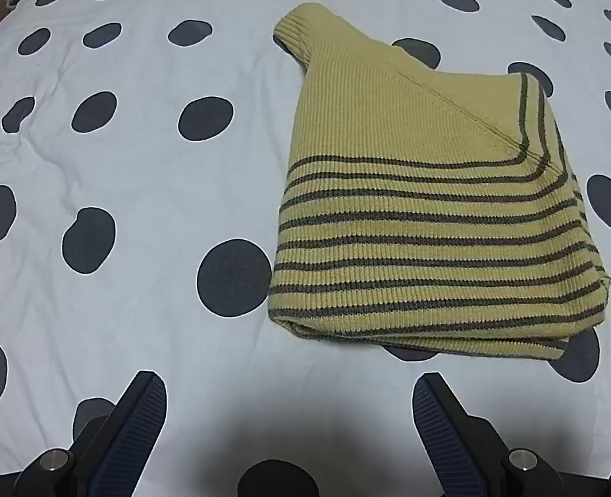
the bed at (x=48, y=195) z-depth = 354 millimeters.
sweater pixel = (x=425, y=215)
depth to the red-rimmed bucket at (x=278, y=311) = Can't see any red-rimmed bucket.
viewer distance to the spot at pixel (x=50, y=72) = 448 millimeters.
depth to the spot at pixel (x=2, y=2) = 1271 millimeters.
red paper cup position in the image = Not found.
